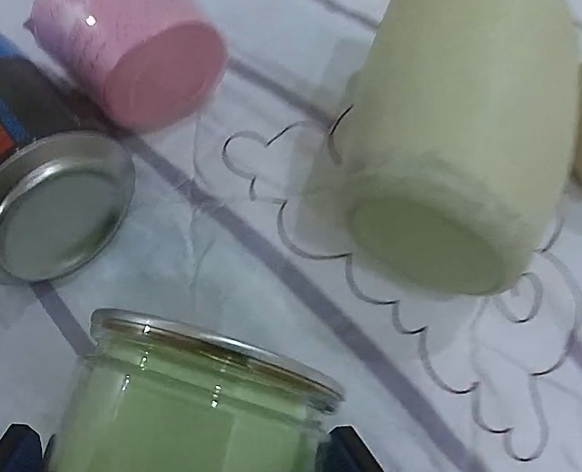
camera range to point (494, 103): 105 mm
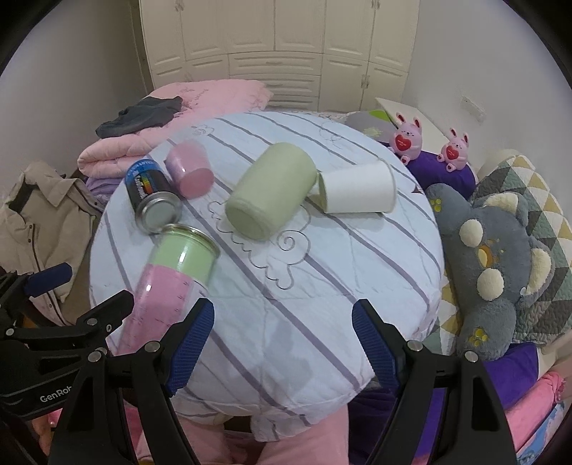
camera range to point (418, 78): 1154 mm
